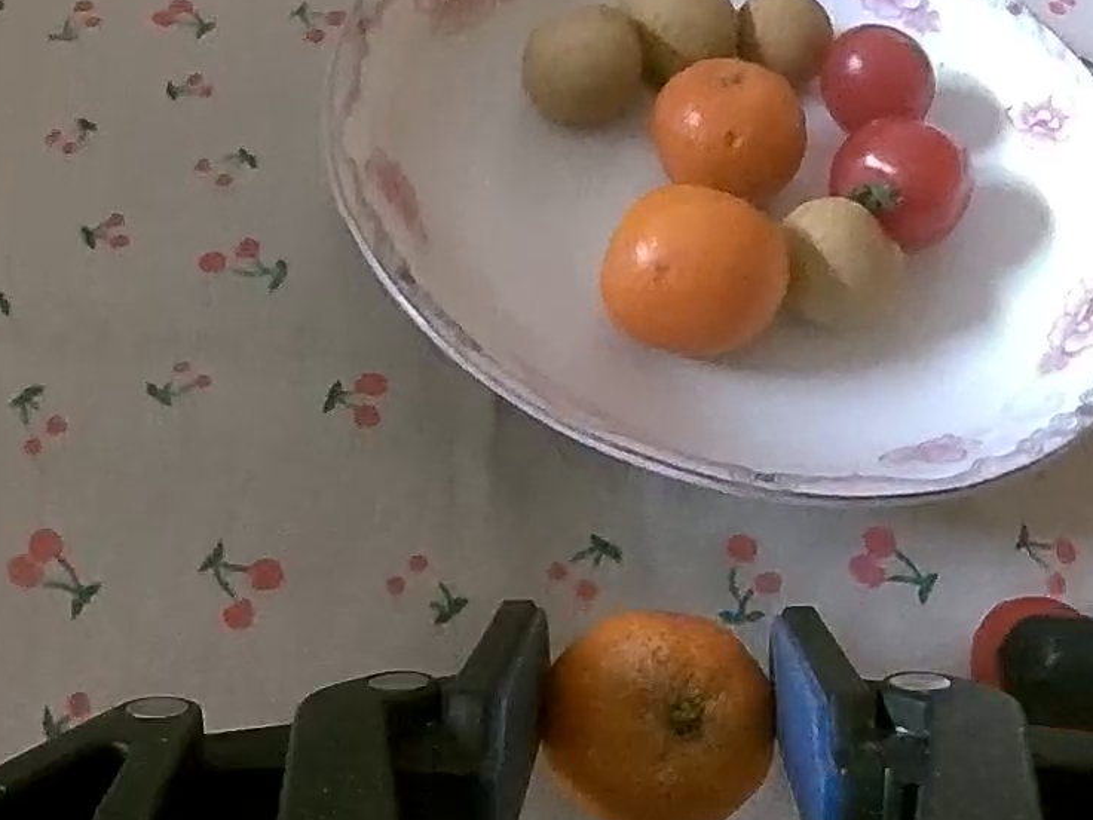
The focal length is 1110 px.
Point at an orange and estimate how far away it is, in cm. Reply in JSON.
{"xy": [657, 704], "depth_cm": 13.6}
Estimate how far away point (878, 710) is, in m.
0.110
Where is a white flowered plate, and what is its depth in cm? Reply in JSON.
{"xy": [484, 214], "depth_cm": 22.7}
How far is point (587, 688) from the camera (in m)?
0.140
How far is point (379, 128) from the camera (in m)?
0.215
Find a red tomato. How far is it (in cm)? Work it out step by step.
Position in the image: (896, 167)
Edges: (851, 135), (959, 218)
Size in pixels = sqrt((959 - 851)**2 + (218 - 135)**2) = 136 px
Actual size ~ 2.9 cm
Distance = focal length * actual size / size in pixels = 1110 * 2.9 / 136 = 23.7 cm
